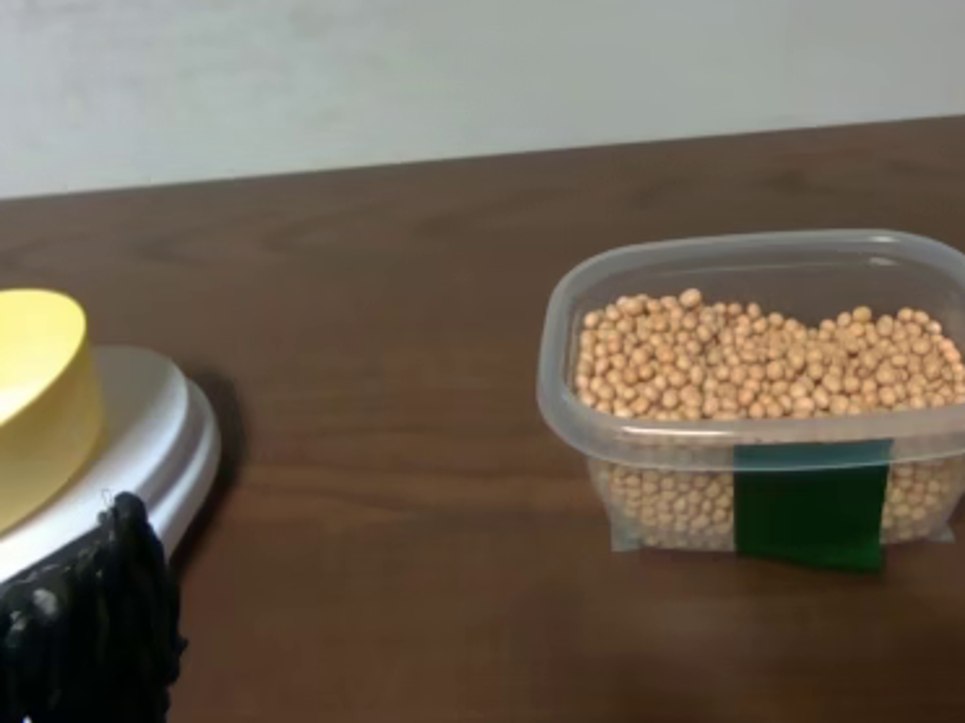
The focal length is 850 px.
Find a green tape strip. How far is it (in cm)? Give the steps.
Location: (807, 511)
Endpoints: (736, 495), (881, 506)
Size in pixels = sqrt((881 - 736)^2 + (506 - 495)^2) = 145 px
Actual size ≈ 4.7 cm
Distance = focal length * actual size / size in pixels = 850 * 4.7 / 145 = 27.6 cm
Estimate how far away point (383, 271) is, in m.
0.498
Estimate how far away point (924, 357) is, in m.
0.293
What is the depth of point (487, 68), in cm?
59.5
